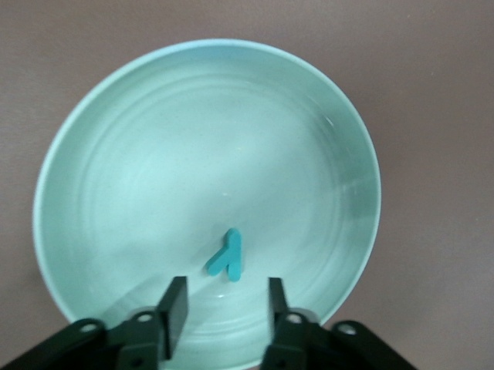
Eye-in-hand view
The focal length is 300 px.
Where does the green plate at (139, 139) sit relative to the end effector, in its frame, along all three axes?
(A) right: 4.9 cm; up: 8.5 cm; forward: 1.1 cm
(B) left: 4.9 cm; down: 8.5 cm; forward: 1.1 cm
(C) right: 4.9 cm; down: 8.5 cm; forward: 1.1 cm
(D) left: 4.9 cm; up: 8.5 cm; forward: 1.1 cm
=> D
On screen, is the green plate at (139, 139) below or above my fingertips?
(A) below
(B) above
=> B
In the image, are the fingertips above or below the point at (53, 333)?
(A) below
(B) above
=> B
